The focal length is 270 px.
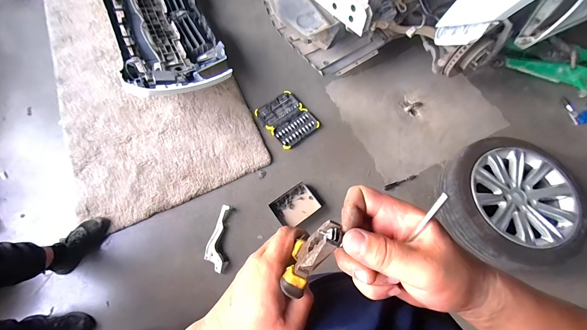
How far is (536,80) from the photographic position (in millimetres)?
1827

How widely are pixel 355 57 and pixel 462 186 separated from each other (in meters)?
0.939

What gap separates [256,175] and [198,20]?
1.223 metres

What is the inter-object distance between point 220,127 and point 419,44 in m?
1.302

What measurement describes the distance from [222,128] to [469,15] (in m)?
1.292

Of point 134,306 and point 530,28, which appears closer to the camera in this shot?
point 134,306

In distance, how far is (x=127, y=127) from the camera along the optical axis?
1634mm

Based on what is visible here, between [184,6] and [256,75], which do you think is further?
[184,6]

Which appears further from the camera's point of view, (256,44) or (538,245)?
(256,44)

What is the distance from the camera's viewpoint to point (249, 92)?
67.03 inches

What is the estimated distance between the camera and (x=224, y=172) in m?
1.504

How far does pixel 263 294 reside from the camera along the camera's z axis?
25.6 cm

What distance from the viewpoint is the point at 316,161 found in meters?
1.529

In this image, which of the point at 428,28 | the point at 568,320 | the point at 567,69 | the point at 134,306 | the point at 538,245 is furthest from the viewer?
the point at 567,69

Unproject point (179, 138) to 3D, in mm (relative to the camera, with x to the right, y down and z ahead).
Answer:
(-663, -157, 1595)

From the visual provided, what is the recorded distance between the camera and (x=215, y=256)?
133.8cm

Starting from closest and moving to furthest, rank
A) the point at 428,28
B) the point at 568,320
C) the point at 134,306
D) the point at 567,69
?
1. the point at 568,320
2. the point at 134,306
3. the point at 428,28
4. the point at 567,69

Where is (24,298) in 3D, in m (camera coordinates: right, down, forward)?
(-1.161, 0.574, 1.199)

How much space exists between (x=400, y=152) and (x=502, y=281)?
4.649 feet

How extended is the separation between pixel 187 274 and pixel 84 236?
526 mm

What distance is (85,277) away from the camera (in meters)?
1.315

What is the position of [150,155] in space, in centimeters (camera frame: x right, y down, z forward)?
(-81.3, -5.4, 155.6)

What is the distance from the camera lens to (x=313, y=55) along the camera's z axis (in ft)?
5.245
